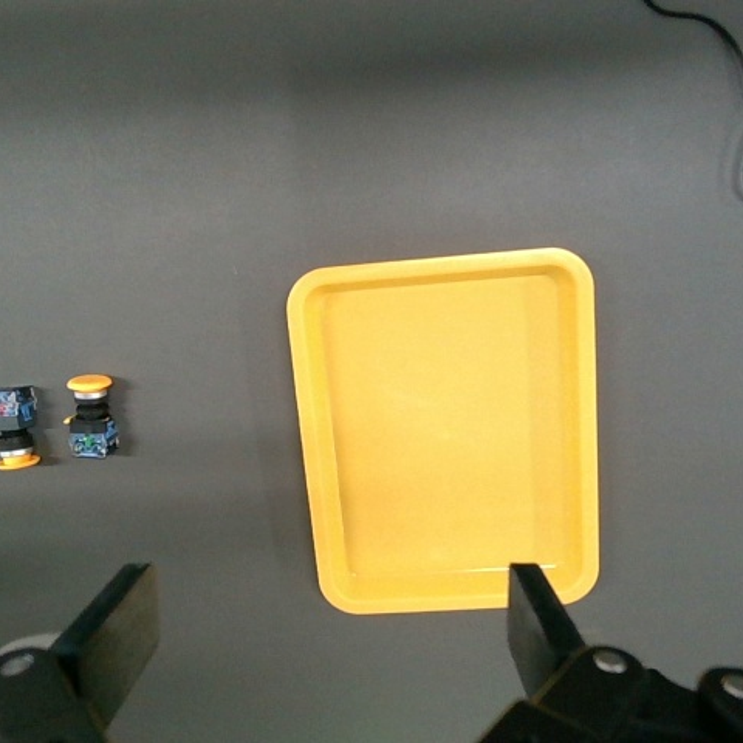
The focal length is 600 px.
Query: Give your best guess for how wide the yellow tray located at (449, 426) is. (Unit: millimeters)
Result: About 265 mm.
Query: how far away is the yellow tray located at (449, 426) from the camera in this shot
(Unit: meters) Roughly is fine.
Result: Somewhere near 0.57 m.
